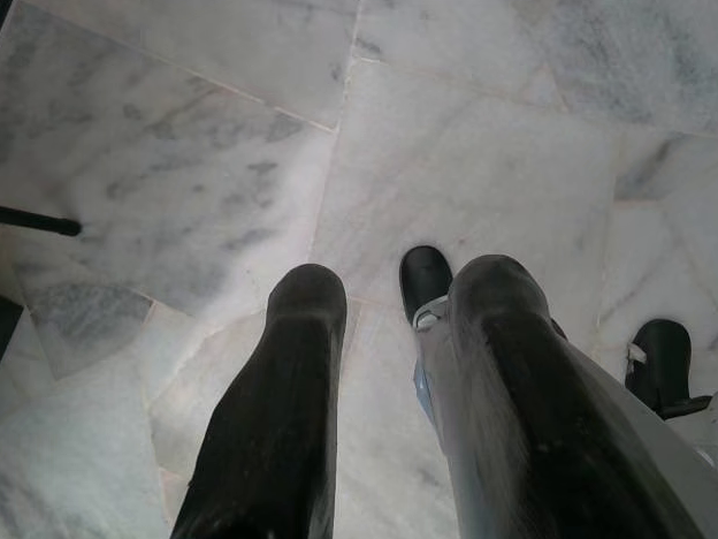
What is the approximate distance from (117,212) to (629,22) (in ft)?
2.326

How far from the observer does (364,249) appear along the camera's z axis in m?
0.605

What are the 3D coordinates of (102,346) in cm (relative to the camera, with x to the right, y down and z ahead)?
(-35.2, 10.5, 63.9)

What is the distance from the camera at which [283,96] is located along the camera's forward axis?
0.604 m

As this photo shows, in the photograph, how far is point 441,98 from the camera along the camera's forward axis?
59.1 centimetres

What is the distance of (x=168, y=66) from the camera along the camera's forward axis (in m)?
0.616

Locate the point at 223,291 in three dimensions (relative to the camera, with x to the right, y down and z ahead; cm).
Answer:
(-18.0, 3.0, 62.0)

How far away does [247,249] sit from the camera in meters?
0.616

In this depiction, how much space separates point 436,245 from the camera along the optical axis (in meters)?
0.597

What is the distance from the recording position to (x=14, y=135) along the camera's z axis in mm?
640

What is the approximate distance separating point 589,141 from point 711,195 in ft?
0.541

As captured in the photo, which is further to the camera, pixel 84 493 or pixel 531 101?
pixel 84 493

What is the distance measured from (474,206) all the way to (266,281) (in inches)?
11.32

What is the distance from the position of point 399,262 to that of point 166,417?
38.1 centimetres

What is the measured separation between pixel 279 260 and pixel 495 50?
1.272ft

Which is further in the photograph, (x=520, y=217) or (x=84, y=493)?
(x=84, y=493)

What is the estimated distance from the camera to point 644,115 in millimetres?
575

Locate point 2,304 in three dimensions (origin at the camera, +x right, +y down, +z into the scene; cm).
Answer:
(-49.4, 4.9, 64.4)

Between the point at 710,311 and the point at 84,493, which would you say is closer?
the point at 710,311

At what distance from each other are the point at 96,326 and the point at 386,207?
0.428 m

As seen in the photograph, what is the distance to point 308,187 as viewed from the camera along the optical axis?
0.607 metres
